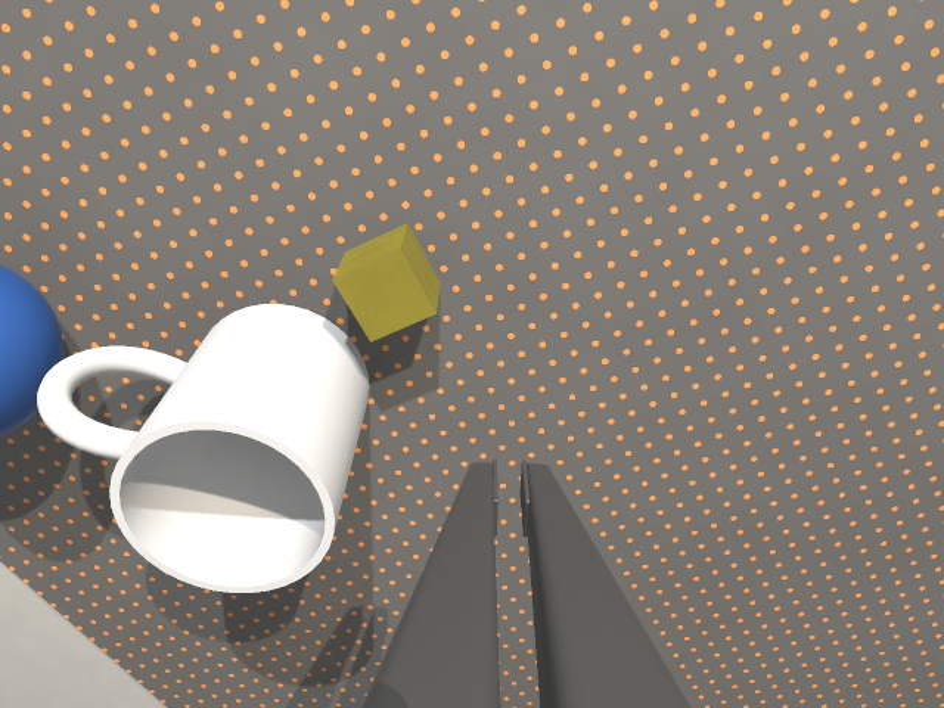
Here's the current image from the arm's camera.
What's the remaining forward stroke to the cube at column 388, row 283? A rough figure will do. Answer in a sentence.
Along the gripper's pointing direction, the cube at column 388, row 283 lies ahead of the fingertips by 9 centimeters.
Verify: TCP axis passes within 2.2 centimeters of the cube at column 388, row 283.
no
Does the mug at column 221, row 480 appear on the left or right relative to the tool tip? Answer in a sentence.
Horizontally, the mug at column 221, row 480 is offset from the gripper to the left.
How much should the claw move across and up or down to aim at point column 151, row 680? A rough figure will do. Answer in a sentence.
The lateral and vertical move bringing the gripper in line with point column 151, row 680 is 18 centimeters to the left and 23 centimeters down.
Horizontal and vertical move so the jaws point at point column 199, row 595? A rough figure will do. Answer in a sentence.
The in-plane displacement between the gripper axis and point column 199, row 595 amounts to 14 centimeters to the left and 16 centimeters down.
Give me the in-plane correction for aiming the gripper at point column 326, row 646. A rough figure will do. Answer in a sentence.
To aim the arm at point column 326, row 646, jog it 8 centimeters to the left and 20 centimeters down.
